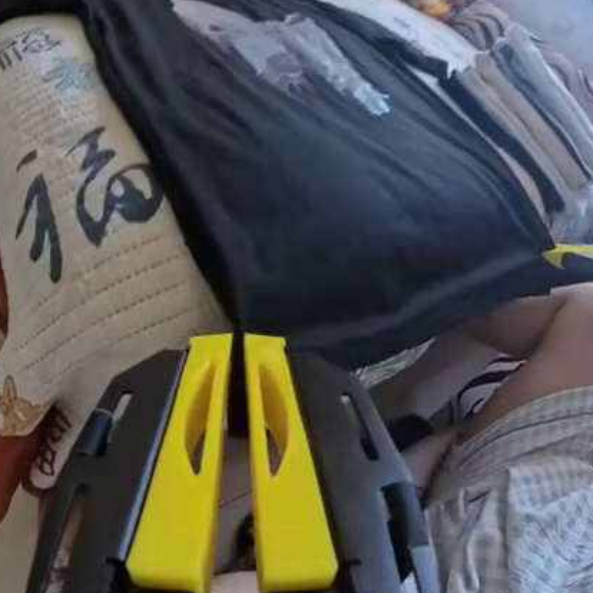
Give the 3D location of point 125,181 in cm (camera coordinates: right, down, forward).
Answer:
(-10.4, -7.3, 22.9)

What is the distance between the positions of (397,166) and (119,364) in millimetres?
314

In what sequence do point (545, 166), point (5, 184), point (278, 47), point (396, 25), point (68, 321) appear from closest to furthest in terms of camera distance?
point (68, 321) < point (5, 184) < point (278, 47) < point (545, 166) < point (396, 25)

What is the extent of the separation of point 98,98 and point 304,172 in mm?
174

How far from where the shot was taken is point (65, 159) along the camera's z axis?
23.6 centimetres

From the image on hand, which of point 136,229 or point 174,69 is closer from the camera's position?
point 136,229

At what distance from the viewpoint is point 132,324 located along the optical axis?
0.655 ft

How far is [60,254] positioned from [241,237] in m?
0.108

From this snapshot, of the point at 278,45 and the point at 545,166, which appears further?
the point at 545,166

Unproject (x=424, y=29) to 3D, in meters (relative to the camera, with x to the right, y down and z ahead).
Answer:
(0.423, -0.835, 1.093)

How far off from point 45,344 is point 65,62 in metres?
0.275

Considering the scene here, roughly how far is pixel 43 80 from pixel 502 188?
0.566 m

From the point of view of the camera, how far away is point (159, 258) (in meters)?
0.211

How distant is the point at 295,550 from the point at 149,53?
1.386 feet

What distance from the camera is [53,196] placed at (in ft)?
0.735

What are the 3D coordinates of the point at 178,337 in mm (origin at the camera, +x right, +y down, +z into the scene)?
(-62, 21, 205)

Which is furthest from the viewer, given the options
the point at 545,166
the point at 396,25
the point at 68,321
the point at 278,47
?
the point at 396,25

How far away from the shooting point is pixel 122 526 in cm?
6.0

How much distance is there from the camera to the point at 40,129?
0.251 m

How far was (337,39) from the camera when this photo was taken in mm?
611

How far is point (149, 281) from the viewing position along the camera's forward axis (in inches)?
8.08

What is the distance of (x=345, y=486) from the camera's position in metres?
0.074

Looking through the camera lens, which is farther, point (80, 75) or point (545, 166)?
point (545, 166)
